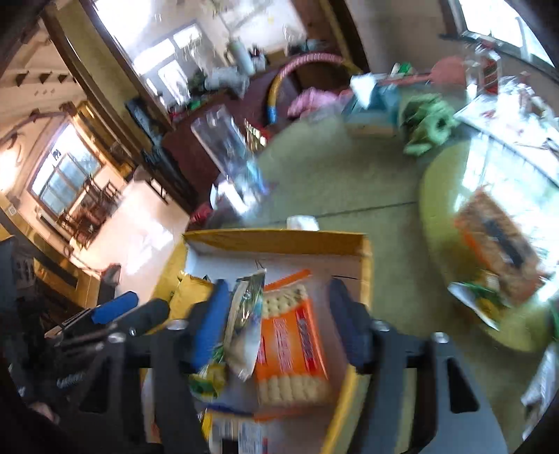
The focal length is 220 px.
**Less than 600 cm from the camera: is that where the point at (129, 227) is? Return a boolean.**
True

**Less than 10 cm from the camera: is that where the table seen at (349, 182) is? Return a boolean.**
False

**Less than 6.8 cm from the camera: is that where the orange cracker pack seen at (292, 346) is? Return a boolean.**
False

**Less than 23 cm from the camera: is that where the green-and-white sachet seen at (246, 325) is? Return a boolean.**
True

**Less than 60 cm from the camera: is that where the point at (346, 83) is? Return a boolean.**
False

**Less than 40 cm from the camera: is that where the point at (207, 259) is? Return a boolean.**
True

